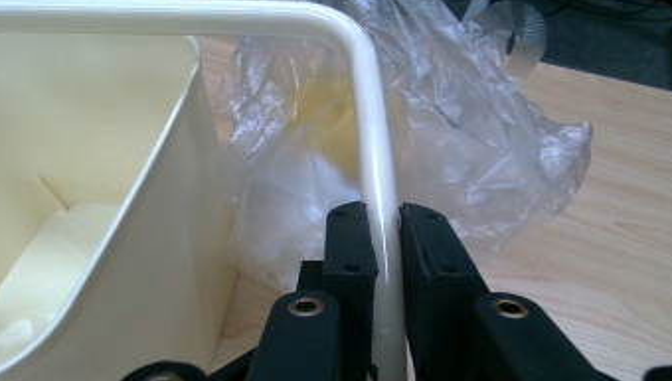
Seen from the camera, the spot at [621, 318] lies further off than the spot at [362, 77] by about 0.116 meters.
The z-distance from the camera to the spot at [68, 216] is 0.298 meters.
For the spot at [85, 229] versus the spot at [218, 308], the deeper object is the spot at [85, 229].
The distance from the camera to the spot at [556, 245] is 0.288 meters.
Relative to the camera, the spot at [188, 26] sits at a depth of 0.169 meters.
The Euclidean distance from the spot at [621, 318] to the spot at [362, 77] measures 0.234 meters.
The Euclidean distance from the spot at [556, 245] to the spot at [218, 308] measures 0.224 meters.
